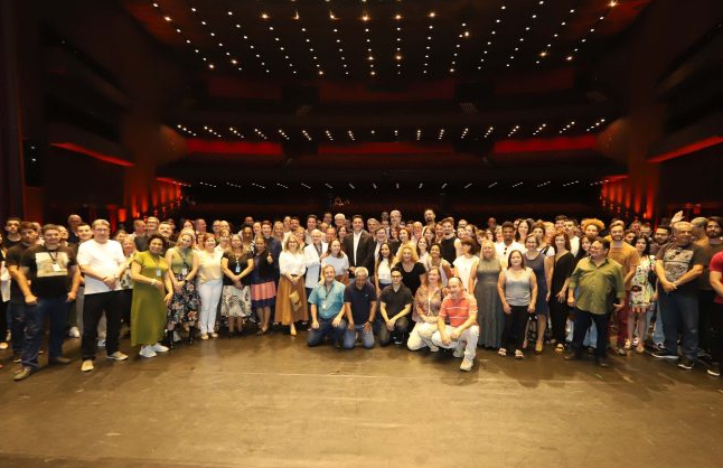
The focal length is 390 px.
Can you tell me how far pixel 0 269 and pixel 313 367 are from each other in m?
3.90

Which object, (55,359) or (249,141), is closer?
(55,359)

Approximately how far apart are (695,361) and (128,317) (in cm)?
771

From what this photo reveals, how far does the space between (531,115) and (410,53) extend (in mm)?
5796

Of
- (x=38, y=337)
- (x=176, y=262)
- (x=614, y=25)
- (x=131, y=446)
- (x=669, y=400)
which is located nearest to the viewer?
(x=131, y=446)

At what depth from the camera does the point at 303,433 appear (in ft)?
10.1

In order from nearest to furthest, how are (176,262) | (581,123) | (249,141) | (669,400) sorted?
(669,400), (176,262), (581,123), (249,141)

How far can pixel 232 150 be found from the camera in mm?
22524

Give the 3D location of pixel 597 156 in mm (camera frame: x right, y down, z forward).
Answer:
(10132, -3339, 16689)

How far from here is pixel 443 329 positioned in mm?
4531

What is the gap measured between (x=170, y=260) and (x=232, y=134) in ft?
57.1

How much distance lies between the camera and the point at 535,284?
4.76 metres

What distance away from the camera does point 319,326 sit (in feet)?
17.3

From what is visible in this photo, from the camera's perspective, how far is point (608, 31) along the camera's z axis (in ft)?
48.7

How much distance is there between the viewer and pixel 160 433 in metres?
3.11

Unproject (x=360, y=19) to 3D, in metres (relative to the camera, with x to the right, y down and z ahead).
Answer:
(-0.01, -7.30, 13.42)

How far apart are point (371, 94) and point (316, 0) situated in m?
10.00

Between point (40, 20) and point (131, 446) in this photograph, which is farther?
point (40, 20)

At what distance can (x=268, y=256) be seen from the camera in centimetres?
584

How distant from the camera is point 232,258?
5.69m

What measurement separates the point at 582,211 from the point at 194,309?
19.6 metres

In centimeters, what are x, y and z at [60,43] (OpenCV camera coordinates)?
(-808, -513, 1073)

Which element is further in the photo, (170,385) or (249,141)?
(249,141)
